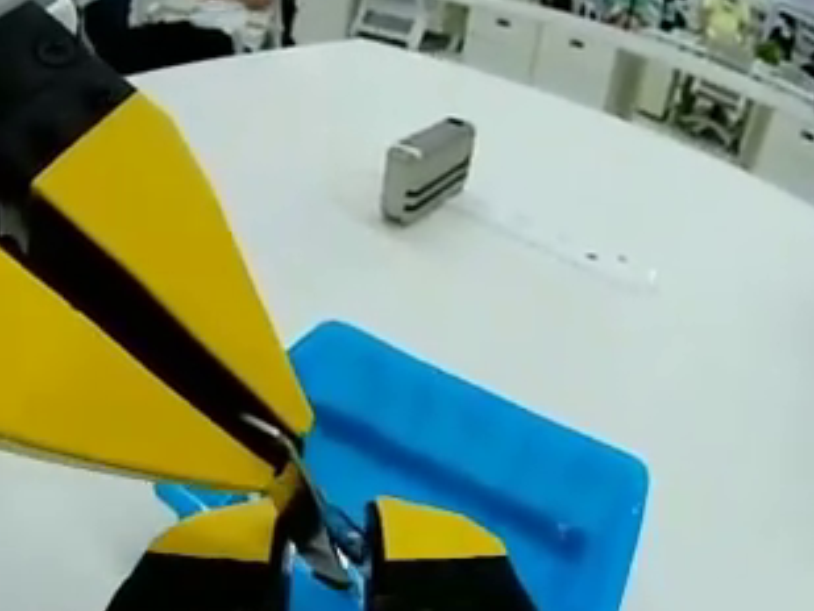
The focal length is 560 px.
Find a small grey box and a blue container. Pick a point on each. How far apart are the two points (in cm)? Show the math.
Small grey box: pixel (430, 161), depth ~ 45.5 cm
Blue container: pixel (412, 433), depth ~ 25.7 cm
Offset across the image ~ 16.1 cm
Depth offset = 45.5 - 25.7 = 19.8 cm
Total distance = sqrt(offset across the image**2 + depth offset**2) = sqrt(16.1**2 + 19.8**2) = 25.5 cm
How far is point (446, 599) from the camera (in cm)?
6.4
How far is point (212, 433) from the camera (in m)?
0.062
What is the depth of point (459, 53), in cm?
278.3
